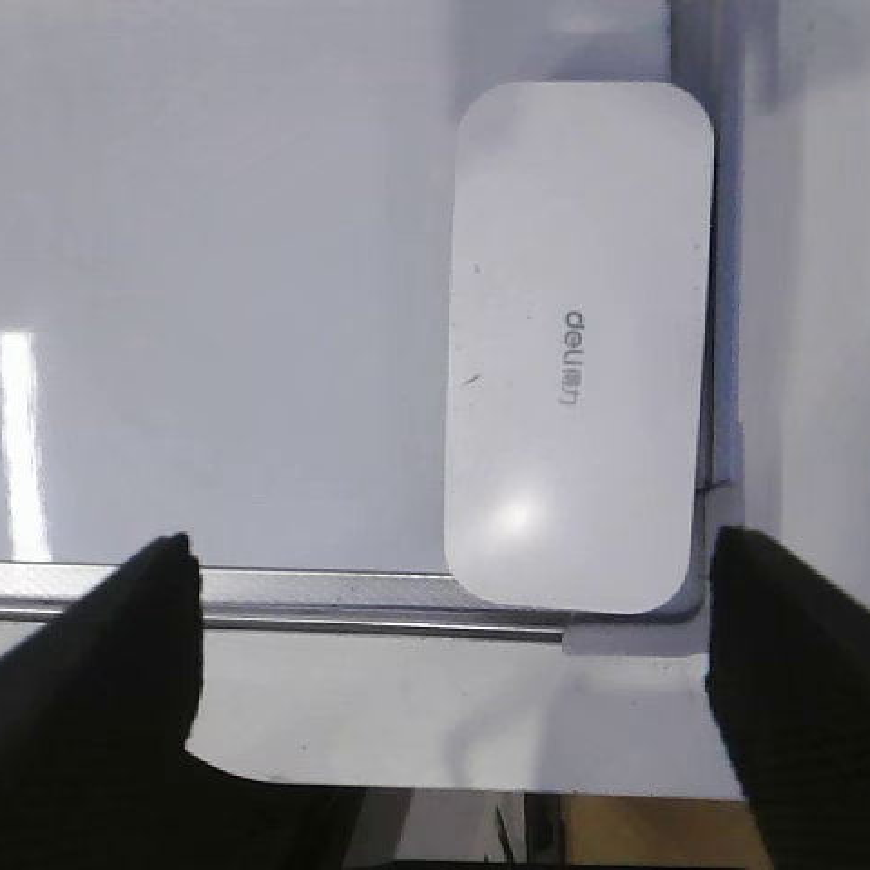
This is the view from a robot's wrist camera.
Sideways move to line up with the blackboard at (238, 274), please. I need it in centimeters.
Left by 6.0 cm.

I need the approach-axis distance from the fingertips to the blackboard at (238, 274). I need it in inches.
Approx. 6.1 in.

